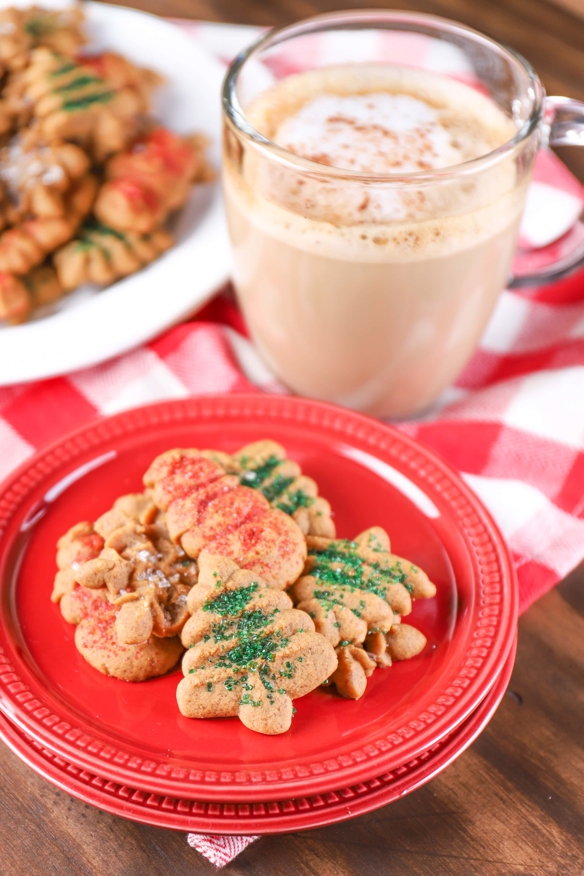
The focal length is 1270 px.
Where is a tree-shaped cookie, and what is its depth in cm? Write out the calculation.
Pixel: (247, 649)
Edges: (203, 551), (284, 731)
Size in pixels = √((284 − 203)² + (731 − 551)²) = 197 px
True size ≈ 4.9 cm
Depth = focal length × true size / size in pixels = 1270 × 4.9 / 197 = 31.6 cm
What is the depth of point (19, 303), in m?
0.439
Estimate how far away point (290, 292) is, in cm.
40.3
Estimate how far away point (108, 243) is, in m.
0.458
